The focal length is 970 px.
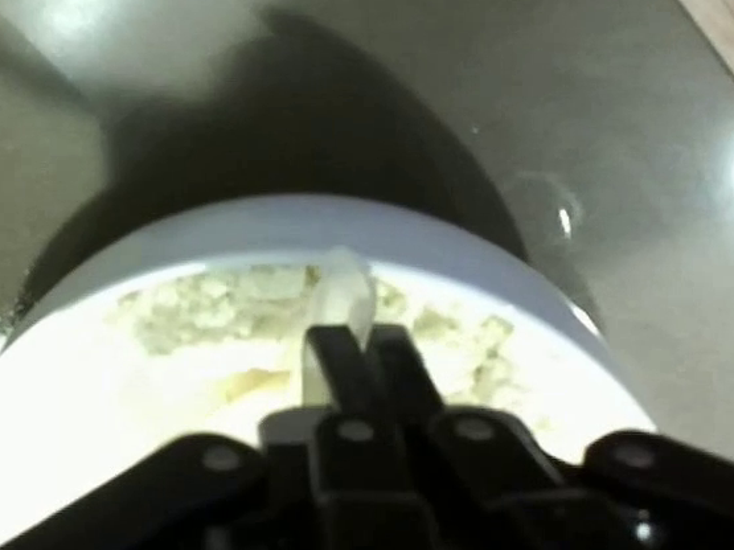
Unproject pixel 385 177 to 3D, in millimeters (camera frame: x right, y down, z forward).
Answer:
(4, -24, 242)

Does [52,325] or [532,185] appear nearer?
[52,325]

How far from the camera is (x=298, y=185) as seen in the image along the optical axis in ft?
0.80

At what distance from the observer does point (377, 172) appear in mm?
242

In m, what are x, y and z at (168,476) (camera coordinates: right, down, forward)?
(-0.024, 0.024, 0.113)

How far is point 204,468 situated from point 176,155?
0.14 meters

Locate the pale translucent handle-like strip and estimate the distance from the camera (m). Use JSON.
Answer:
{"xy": [347, 286], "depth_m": 0.181}

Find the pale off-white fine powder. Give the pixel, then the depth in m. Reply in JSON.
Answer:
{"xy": [203, 319], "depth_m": 0.187}

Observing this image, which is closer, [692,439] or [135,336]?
[135,336]

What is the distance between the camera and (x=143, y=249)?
18.9 cm

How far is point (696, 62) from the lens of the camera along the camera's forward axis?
9.06 inches

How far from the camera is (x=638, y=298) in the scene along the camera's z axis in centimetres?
26.0

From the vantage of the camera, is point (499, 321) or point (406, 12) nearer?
point (499, 321)

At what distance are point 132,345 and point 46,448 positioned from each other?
0.04 meters

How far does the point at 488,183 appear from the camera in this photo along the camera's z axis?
0.24 metres

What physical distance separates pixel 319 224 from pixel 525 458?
0.07 m

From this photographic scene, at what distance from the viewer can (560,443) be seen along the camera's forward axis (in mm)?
204

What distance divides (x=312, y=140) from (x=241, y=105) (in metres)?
0.02

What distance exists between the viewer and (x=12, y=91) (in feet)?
0.75
